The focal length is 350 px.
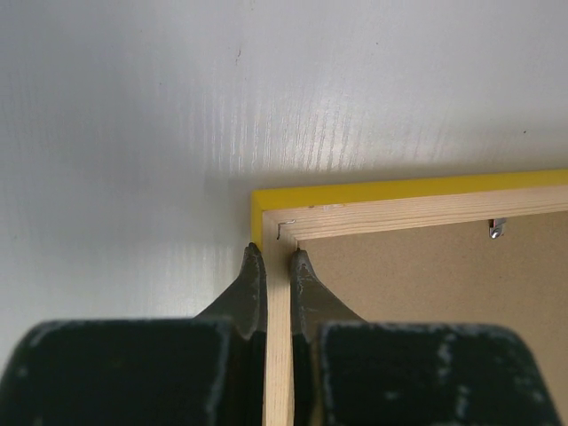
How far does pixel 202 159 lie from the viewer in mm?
134

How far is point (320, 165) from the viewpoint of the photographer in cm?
14.9

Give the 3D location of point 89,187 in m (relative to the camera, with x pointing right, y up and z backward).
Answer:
(-0.073, 0.010, -0.127)

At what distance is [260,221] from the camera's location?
13.7 centimetres

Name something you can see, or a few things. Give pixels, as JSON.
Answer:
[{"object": "wood rail", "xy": [280, 356]}]

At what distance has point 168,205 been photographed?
137mm

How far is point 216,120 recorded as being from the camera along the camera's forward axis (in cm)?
12.9

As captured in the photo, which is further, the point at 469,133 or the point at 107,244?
the point at 469,133

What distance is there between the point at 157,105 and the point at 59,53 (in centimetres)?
3.2

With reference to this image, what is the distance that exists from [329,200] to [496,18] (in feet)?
0.340

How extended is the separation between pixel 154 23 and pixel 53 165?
6.0 centimetres

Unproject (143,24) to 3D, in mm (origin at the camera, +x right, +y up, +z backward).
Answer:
(-47, 62, -111)

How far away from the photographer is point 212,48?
119 mm

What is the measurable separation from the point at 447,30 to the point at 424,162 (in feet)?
0.182

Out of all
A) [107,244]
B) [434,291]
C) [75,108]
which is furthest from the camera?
[434,291]

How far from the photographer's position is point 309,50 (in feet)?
0.421

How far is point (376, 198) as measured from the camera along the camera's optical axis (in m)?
0.148

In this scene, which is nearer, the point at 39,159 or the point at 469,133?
the point at 39,159
